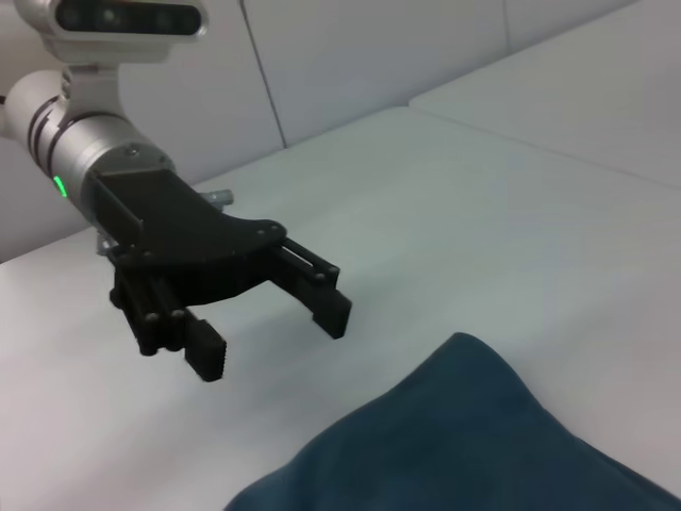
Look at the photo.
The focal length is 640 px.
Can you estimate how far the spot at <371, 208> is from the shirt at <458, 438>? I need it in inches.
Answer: roughly 13.9 inches
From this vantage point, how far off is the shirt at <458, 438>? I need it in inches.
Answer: roughly 13.4 inches
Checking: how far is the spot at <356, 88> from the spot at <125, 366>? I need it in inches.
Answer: roughly 21.6 inches
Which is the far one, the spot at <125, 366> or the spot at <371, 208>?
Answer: the spot at <371, 208>
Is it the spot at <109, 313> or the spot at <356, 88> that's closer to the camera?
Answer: the spot at <109, 313>
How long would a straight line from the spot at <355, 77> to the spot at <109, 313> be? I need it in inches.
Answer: roughly 19.2 inches
